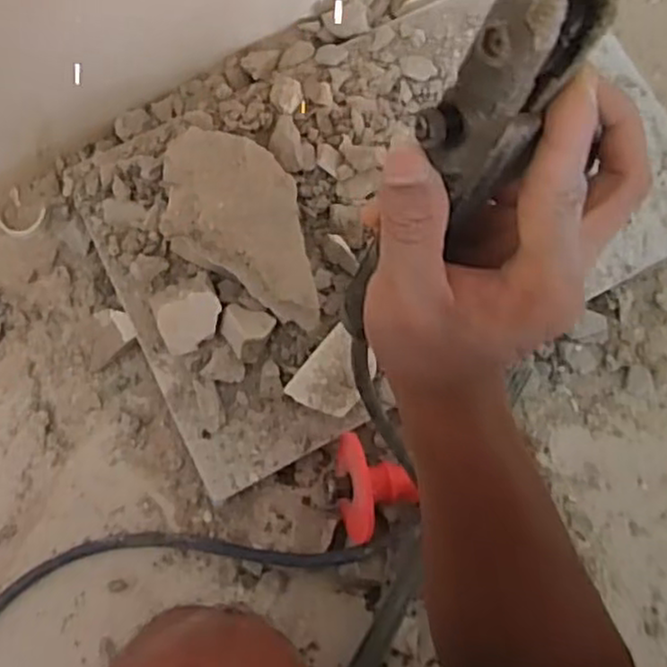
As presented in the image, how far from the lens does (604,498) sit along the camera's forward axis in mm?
621

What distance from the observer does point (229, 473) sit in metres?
0.578

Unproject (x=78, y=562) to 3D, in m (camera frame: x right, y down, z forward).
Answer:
(-0.204, 0.173, 0.596)

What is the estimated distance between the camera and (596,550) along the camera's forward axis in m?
0.615

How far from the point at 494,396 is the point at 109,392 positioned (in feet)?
1.311

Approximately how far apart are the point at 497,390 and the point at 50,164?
482 mm

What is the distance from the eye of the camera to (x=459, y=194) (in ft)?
0.814

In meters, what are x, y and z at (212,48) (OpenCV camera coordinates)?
(-0.106, -0.248, 0.581)

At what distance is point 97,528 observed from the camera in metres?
0.601

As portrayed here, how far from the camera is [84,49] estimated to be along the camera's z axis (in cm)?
51.3

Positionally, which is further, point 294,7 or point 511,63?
point 294,7

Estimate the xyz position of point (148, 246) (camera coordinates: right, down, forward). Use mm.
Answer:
(-153, -75, 572)

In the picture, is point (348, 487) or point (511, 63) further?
point (348, 487)

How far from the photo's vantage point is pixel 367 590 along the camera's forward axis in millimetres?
602

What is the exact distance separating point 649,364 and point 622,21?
33.2 centimetres

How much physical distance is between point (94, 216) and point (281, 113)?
17.7 cm

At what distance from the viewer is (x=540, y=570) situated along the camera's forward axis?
332mm

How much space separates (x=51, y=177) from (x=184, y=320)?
0.671 feet

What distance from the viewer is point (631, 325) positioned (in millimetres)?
637

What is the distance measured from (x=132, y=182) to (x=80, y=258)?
101 millimetres
